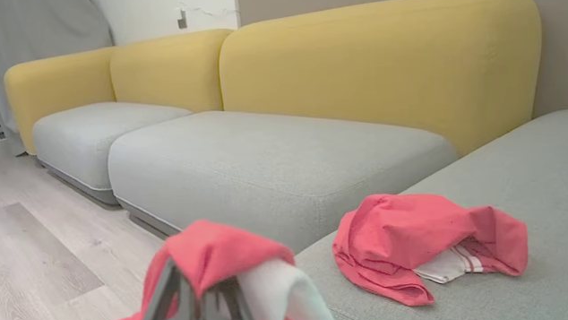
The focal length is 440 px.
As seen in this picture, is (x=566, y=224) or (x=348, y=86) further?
(x=348, y=86)

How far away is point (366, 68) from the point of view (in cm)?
148.3

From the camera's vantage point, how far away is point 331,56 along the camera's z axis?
1580 mm

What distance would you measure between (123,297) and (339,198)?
73.2 cm

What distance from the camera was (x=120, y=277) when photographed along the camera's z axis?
134.4 centimetres

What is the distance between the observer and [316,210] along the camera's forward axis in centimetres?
93.4

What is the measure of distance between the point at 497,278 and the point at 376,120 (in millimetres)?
983

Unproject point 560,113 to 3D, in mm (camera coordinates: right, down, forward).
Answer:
(686, -113, 1228)

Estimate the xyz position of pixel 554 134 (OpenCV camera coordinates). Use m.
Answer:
(0.570, -0.050, 1.040)

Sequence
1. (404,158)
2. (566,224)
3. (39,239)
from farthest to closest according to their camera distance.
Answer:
(39,239) > (404,158) > (566,224)

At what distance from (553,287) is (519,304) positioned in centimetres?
5.0

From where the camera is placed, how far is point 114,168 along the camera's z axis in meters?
1.726

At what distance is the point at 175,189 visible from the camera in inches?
53.51

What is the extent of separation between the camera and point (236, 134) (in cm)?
139.7

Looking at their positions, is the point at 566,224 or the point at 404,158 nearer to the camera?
the point at 566,224

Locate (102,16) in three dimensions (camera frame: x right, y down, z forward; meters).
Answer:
(-1.545, -1.231, 3.676)

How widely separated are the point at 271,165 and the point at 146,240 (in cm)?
75.2

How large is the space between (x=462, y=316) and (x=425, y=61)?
94.8cm

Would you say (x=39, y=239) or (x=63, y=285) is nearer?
(x=63, y=285)

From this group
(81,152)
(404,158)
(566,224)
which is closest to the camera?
(566,224)

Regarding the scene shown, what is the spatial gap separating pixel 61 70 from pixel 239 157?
2165 mm

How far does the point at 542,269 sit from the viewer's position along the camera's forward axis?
0.560 m

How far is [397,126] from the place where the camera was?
51.88 inches
